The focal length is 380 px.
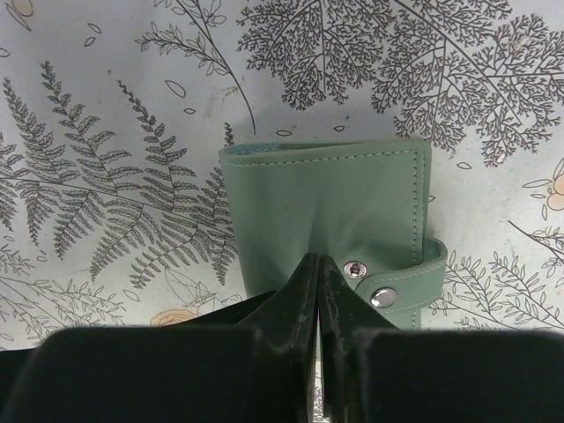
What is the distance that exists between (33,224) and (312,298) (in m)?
0.155

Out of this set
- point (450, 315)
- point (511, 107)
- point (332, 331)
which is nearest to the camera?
point (332, 331)

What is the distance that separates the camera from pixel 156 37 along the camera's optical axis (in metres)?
0.141

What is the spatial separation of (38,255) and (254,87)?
5.49 inches

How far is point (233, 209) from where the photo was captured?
157mm

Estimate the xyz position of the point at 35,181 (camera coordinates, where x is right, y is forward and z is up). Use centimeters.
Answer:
(-10.8, 17.8, 1.3)

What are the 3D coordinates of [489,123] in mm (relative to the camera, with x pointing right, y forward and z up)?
(76, 132, 32)

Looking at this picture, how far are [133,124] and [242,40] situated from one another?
5.6cm

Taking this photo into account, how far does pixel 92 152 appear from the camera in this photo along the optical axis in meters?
0.167

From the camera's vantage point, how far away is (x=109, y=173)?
170mm

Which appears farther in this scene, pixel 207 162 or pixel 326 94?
pixel 207 162

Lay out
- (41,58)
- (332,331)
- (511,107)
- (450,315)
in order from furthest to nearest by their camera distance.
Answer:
(450,315), (41,58), (511,107), (332,331)

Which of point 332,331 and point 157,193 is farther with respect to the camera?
point 157,193

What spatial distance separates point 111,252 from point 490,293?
0.584 feet

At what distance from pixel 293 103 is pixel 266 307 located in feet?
0.267

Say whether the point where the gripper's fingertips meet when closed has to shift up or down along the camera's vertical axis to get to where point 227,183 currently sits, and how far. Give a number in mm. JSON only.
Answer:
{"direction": "up", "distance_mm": 31}

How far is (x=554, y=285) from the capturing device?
0.512ft

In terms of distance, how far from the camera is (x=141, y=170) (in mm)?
167

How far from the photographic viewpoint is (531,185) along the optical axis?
13.9 centimetres

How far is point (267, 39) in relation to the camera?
13.4 centimetres

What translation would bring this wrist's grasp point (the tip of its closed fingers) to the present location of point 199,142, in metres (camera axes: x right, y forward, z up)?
(-0.047, 0.008, 0.047)

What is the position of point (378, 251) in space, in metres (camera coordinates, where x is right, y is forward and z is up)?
(0.038, 0.148, -0.016)

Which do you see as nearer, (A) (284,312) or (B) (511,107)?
(A) (284,312)

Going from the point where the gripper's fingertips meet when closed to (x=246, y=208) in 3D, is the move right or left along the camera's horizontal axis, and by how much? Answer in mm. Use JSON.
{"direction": "left", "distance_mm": 28}

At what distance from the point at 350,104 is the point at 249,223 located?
0.060 meters

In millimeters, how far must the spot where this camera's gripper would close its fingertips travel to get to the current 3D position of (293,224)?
18

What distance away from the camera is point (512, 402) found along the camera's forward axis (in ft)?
0.091
